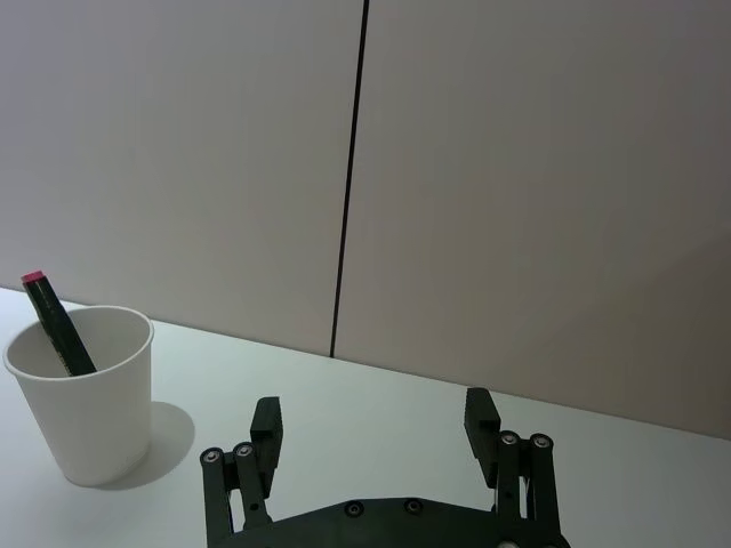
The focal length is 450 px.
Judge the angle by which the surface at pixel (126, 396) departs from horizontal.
87°.
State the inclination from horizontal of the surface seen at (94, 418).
89°.
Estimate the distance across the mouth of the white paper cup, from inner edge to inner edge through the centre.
7.9 centimeters.
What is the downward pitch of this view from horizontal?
35°.
